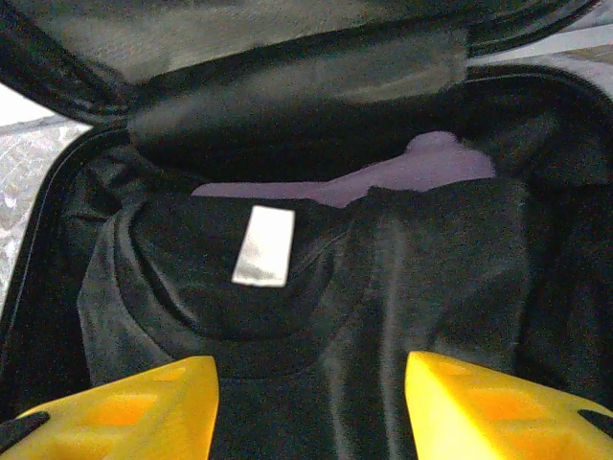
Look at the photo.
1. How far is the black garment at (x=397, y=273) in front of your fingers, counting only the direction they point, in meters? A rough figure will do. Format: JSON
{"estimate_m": 0.09}
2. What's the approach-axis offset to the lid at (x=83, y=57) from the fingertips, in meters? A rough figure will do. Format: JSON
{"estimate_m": 0.21}
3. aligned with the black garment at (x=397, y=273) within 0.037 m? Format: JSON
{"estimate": false}
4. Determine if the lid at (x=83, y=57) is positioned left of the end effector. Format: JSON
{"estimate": true}
